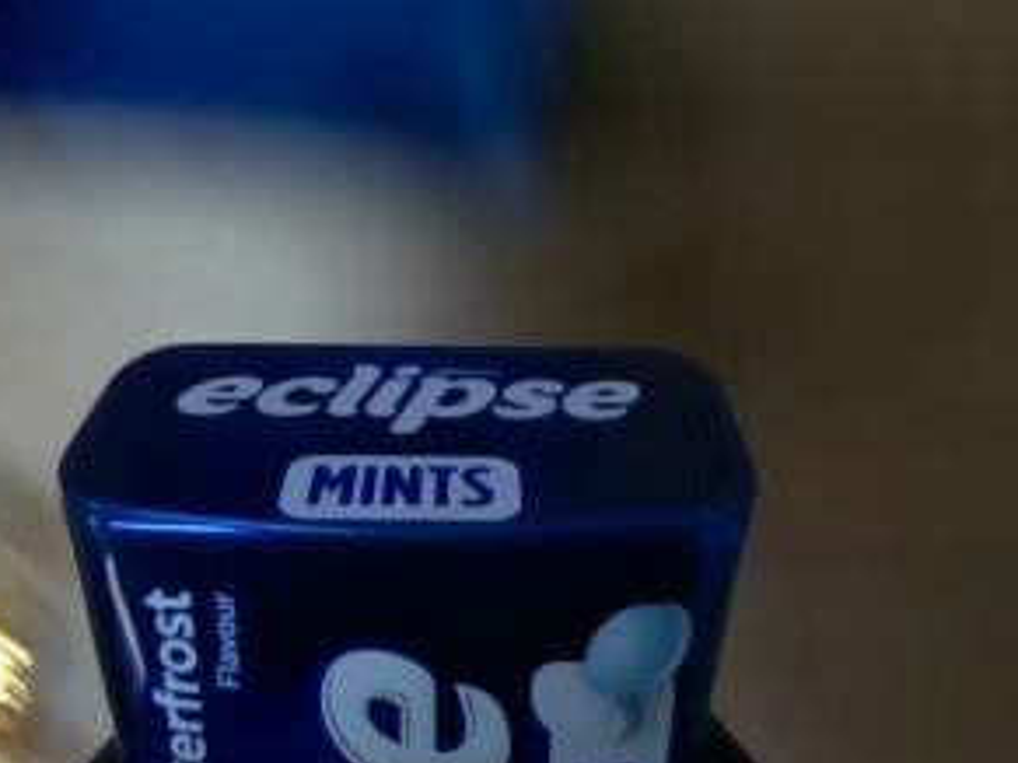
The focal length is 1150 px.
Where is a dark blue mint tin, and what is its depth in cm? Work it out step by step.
Location: (407, 533)
Edges: (103, 658), (715, 658)
Apparent span = 715 - 103 = 612 px
True span ≈ 3.2 cm
Depth = focal length * true span / apparent span = 1150 * 3.2 / 612 = 6.0 cm
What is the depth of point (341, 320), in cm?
15.1
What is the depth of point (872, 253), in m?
0.145
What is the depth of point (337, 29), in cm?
13.1
